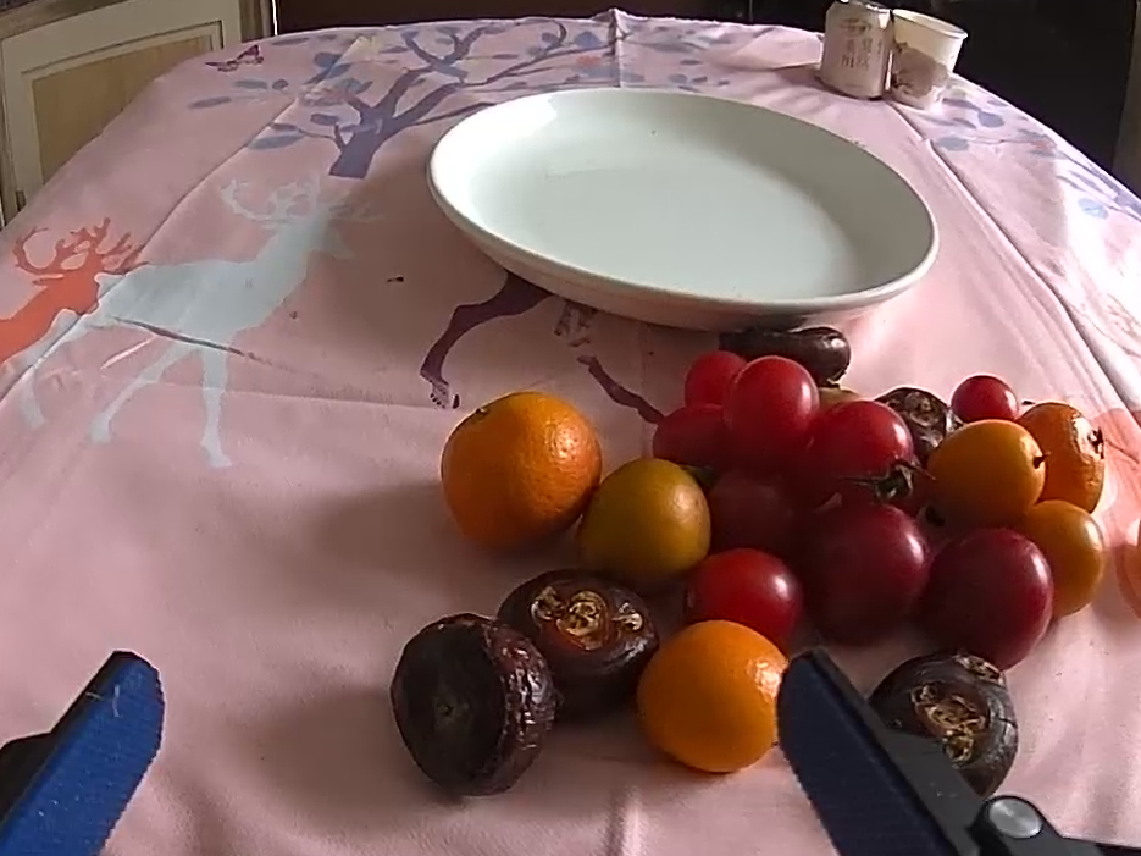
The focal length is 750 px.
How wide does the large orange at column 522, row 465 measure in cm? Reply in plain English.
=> 4.6 cm wide.
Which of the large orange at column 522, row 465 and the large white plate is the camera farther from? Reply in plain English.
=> The large white plate is farther.
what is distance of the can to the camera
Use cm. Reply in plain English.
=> Depth: 55.0 cm.
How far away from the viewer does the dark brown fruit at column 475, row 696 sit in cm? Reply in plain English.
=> Roughly 15.8 cm.
